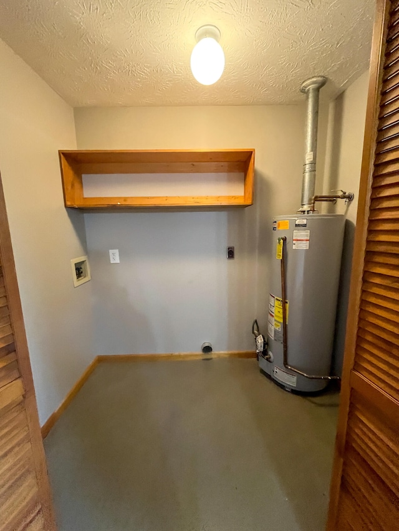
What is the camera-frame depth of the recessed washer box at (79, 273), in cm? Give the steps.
Edge pixels: (78, 257), (82, 284)
Physical size parallel to the image plane ≈ 24.4 cm
Size in the image = √((82 − 78)² + (284 − 257)²) = 27 px
Focal length ≈ 210 px
Depth = focal length × physical size / size in the image = 210 × 24.4 / 27 = 189.8 cm
